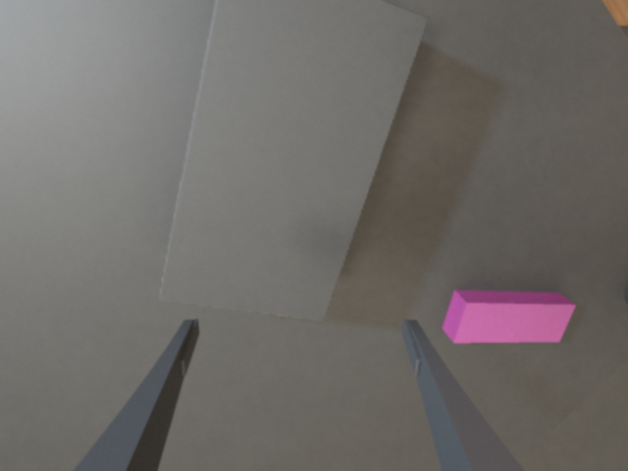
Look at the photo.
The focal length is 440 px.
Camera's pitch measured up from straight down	28°
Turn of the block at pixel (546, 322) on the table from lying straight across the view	9°
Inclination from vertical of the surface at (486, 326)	90°
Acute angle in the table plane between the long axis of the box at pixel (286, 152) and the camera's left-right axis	73°
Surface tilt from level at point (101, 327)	0°
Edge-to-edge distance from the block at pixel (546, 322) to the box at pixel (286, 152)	0.145 m
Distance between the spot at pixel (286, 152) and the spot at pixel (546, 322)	0.316 m
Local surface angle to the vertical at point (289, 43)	90°
